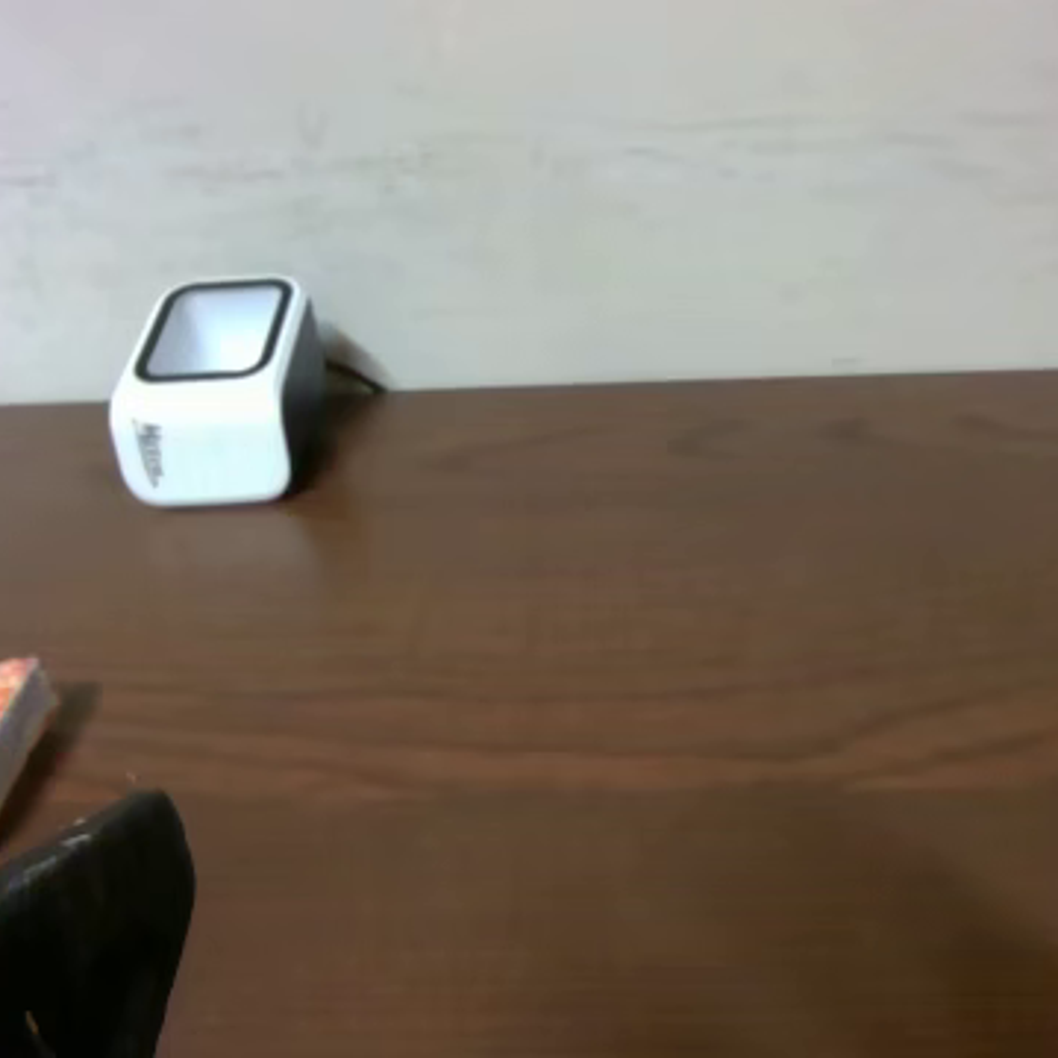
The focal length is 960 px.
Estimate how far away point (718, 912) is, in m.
0.278
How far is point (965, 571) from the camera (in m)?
0.419
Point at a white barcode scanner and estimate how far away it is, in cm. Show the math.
Position in the image: (218, 383)
Edges: (116, 390), (321, 390)
Span in the image = 321 − 116 = 205 px
Physical span ≈ 10.2 cm
Distance from the camera = focal length × physical span / span in the image = 960 × 10.2 / 205 = 47.8 cm
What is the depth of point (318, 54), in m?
0.521
